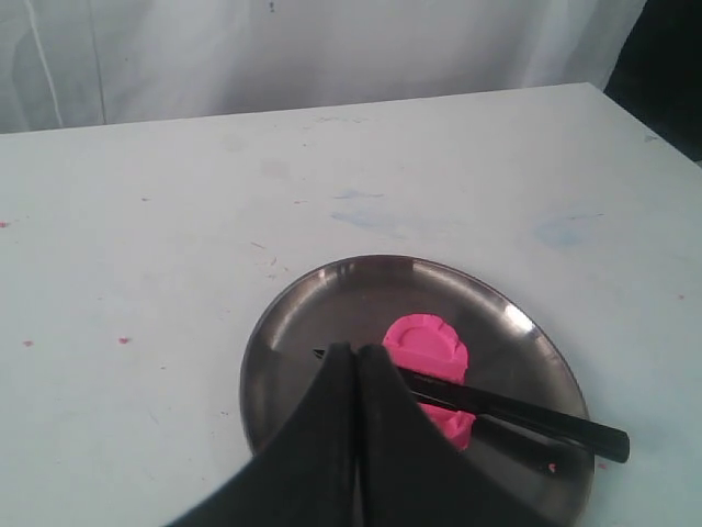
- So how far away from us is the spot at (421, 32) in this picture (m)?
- 0.761 m.
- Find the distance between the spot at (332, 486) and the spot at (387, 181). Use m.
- 0.560 m.
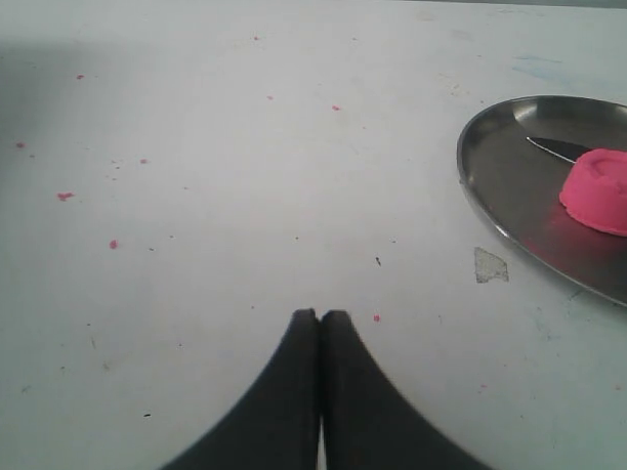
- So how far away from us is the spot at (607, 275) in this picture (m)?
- 0.319 m.
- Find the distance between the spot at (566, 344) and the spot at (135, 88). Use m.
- 0.389 m.
